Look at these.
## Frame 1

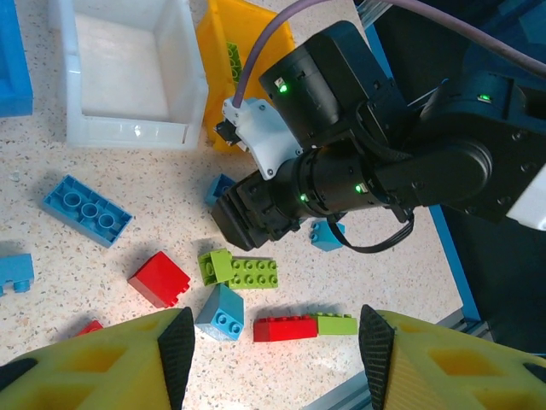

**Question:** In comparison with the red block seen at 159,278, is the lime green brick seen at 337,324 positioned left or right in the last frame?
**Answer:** right

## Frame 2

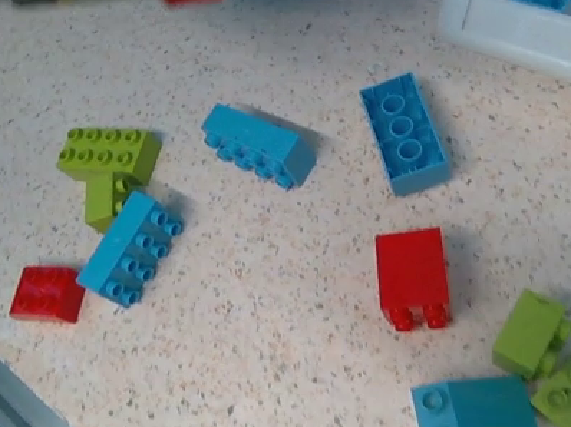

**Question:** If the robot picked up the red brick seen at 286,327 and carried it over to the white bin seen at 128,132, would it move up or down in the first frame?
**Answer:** up

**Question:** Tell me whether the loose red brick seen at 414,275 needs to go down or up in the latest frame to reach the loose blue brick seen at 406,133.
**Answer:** up

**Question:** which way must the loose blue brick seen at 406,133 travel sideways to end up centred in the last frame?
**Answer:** left

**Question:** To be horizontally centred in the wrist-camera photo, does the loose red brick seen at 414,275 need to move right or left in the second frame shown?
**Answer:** left

